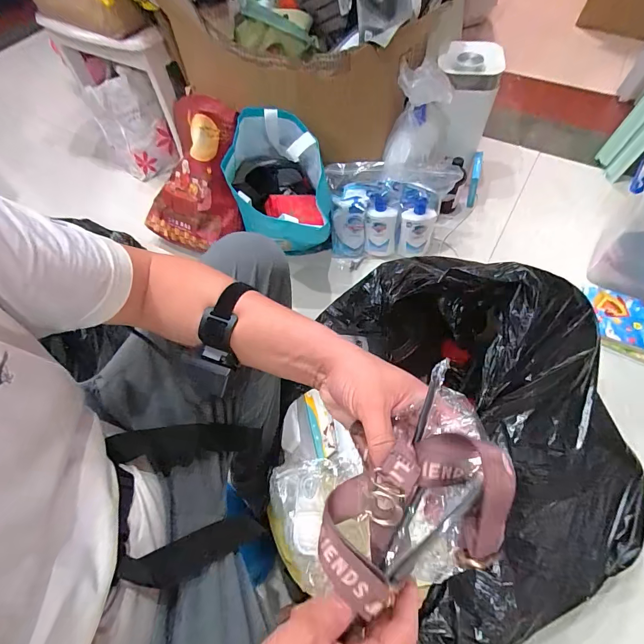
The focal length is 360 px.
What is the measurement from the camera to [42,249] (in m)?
0.28

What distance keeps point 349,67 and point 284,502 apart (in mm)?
838

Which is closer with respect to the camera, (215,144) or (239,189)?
(239,189)

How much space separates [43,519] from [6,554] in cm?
3.0

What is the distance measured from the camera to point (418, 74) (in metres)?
0.77

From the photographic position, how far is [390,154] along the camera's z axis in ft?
2.92

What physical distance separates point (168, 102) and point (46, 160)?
0.72m

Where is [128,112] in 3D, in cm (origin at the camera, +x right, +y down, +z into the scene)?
(-66.3, -71.8, 122.8)

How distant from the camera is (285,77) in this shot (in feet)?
2.68

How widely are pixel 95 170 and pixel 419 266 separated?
147.9cm

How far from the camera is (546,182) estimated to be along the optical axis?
1.23m

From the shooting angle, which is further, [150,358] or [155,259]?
[150,358]

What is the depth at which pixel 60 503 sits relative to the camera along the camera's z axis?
0.26 meters

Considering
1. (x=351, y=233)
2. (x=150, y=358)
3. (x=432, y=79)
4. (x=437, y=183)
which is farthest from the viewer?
(x=351, y=233)

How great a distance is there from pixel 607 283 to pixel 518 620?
2.827ft

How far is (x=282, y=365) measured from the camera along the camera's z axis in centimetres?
34.8

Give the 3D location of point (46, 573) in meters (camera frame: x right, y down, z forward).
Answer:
(-0.182, 0.166, 0.237)

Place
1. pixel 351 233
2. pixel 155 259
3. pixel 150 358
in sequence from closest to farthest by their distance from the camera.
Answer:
1. pixel 155 259
2. pixel 150 358
3. pixel 351 233

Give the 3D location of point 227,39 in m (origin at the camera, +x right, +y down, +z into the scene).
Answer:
(-0.214, -0.641, 0.812)

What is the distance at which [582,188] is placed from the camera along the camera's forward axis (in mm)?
1178

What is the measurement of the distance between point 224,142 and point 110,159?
84.1 centimetres

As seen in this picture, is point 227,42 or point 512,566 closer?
point 512,566

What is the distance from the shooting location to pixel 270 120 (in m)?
0.83
